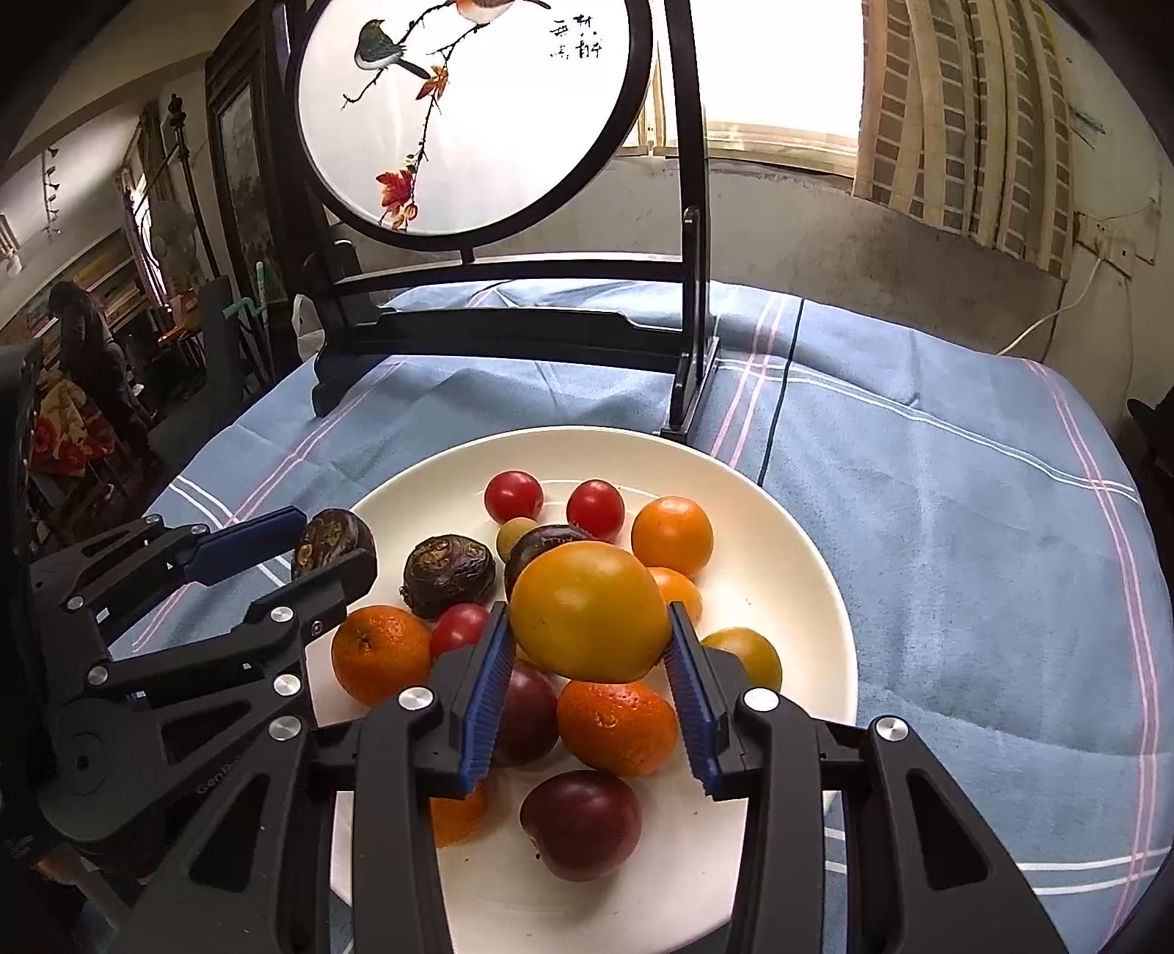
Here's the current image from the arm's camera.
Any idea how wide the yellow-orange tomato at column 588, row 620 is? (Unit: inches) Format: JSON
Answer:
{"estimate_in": 1.5}
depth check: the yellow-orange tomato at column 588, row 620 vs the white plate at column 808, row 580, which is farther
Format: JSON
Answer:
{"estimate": "white plate"}
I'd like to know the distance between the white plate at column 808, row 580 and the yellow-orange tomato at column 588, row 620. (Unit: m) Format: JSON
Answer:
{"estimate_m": 0.119}
